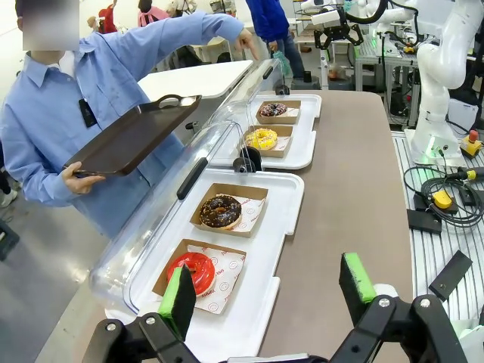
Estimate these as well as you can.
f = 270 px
(1) Is the width of the chocolate nut donut seen at 221,212 smaller than 4 cm?
Solution: Nope
(2) If you start at the cardboard tray seen at 237,190 and move toward the red-glazed donut seen at 200,266 in the picture, do you go down or up?
Solution: Down
(3) On screen, must the cardboard box seen at 254,196 move down or up to reach the red-glazed donut seen at 200,266?
Solution: Down
(4) What 3D move in camera directions (left/right, up/down, forward/back) takes the chocolate nut donut seen at 221,212 to the position of the cardboard box seen at 254,196?
Solution: Right by 7 cm, up by 3 cm, forward by 4 cm
